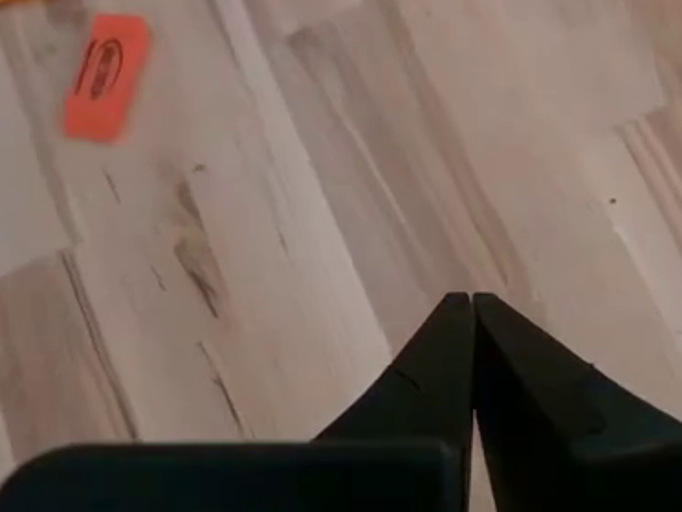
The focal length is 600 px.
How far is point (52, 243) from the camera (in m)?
0.214
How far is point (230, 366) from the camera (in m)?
0.203
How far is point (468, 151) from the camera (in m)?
0.213
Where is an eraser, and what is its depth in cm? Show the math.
Pixel: (99, 103)
Opposite edges: (88, 138), (128, 17)
Apparent size = sqrt((128 - 88)**2 + (138 - 17)**2) = 127 px
Physical size ~ 4.9 cm
Distance from the camera = focal length * physical size / apparent size = 600 * 4.9 / 127 = 23.1 cm
